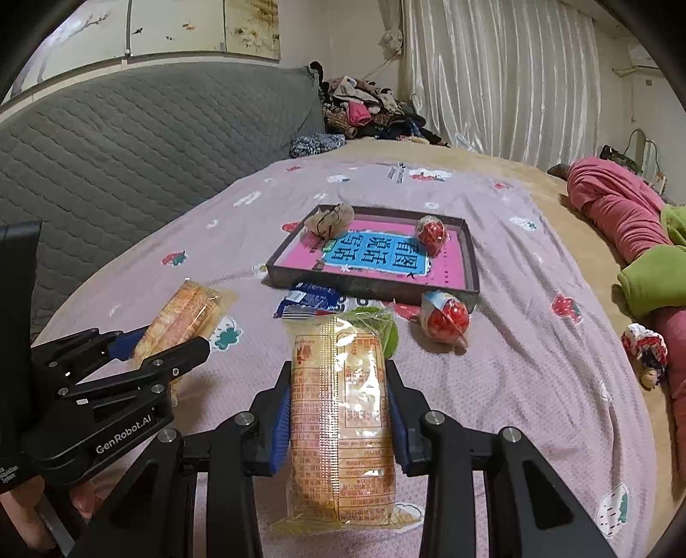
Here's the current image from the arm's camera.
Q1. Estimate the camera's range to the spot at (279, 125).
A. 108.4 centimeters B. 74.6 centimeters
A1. A. 108.4 centimeters

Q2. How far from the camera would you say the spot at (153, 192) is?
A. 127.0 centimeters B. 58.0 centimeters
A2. B. 58.0 centimeters

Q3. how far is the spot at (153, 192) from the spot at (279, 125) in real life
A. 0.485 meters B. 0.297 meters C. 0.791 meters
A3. C. 0.791 meters

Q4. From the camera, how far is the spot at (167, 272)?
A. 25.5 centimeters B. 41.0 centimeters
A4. B. 41.0 centimeters

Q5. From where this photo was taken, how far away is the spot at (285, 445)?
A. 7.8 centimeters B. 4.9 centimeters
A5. A. 7.8 centimeters

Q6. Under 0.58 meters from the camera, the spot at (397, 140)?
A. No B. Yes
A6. A. No

